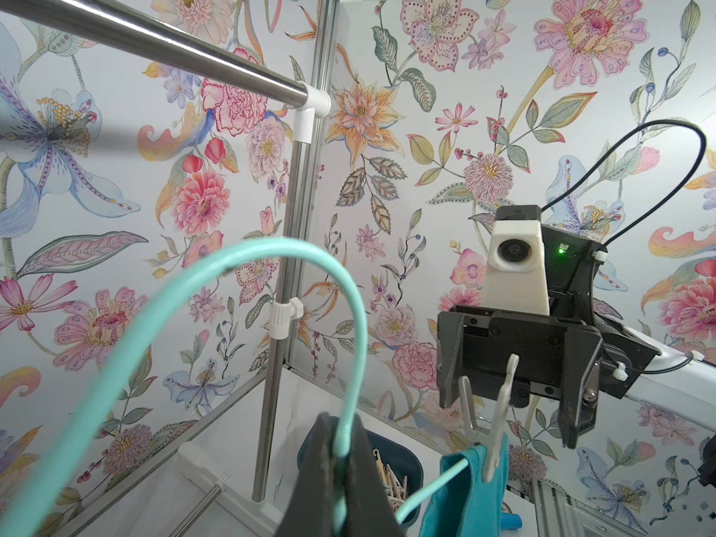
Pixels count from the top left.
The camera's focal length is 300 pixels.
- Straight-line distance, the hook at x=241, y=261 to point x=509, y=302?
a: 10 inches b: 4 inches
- a
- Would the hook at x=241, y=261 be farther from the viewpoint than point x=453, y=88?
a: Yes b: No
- b
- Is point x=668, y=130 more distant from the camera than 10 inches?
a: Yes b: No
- a
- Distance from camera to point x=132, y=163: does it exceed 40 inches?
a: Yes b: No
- b
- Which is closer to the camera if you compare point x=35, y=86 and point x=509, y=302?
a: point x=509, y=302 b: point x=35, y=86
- a
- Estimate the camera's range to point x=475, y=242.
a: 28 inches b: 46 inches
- a
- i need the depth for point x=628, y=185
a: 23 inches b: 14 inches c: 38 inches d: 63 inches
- a
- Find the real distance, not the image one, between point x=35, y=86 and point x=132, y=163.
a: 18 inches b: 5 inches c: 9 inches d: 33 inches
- b
